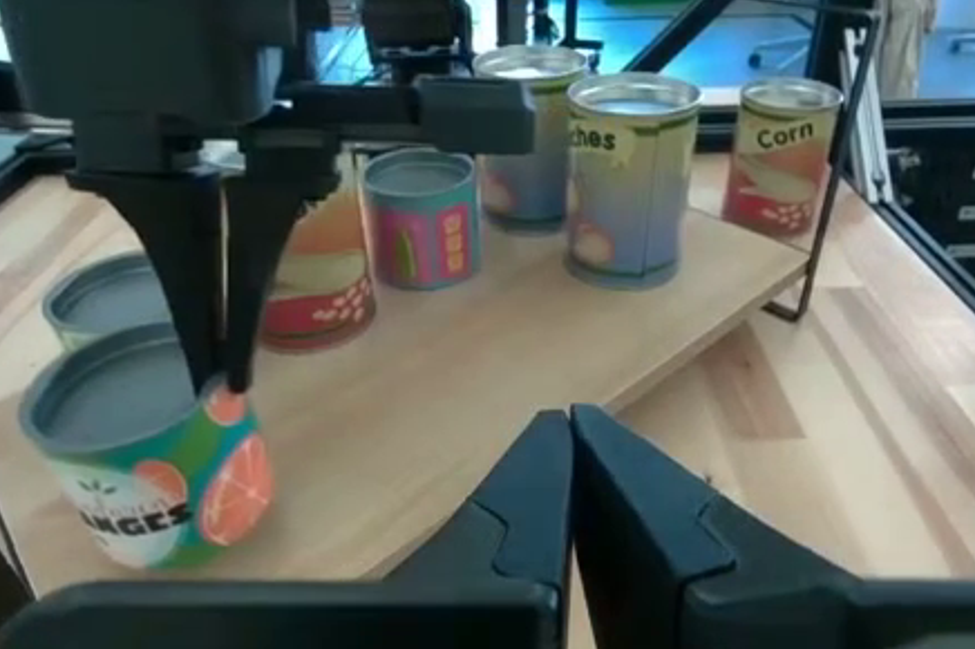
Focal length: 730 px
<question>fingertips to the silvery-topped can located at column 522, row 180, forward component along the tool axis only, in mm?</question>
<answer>331</answer>
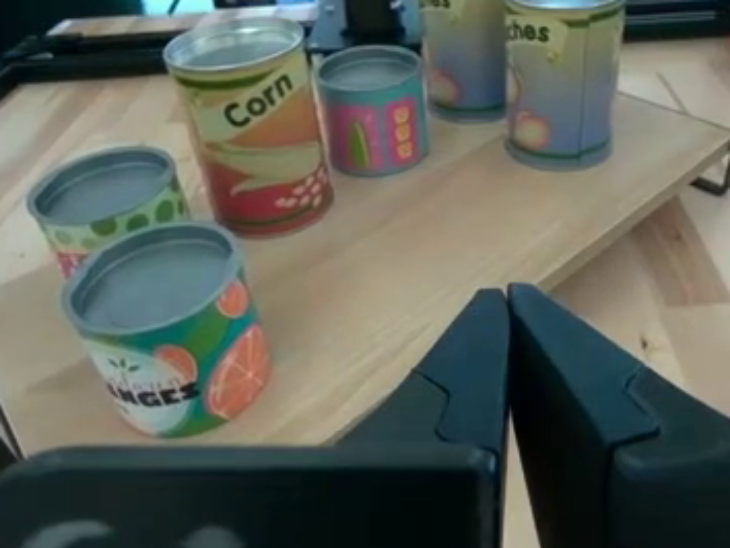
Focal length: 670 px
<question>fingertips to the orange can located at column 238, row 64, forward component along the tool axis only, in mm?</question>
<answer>209</answer>
